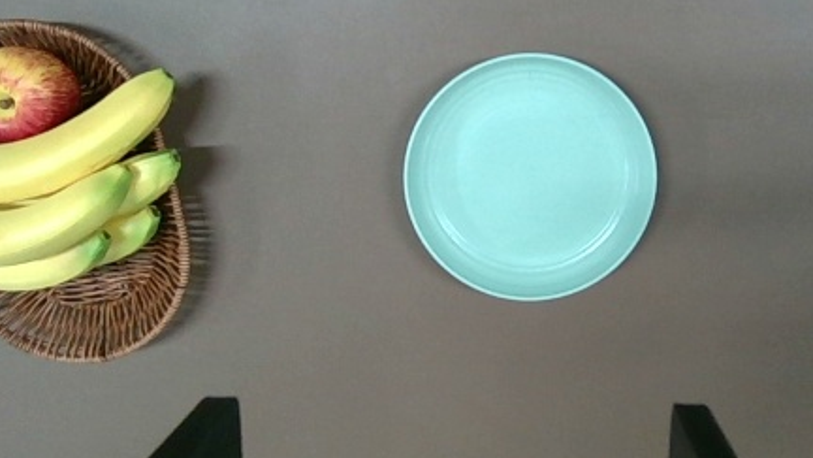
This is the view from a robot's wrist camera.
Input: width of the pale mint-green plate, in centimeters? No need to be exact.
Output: about 20 centimeters
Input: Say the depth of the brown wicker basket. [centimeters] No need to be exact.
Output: about 61 centimeters
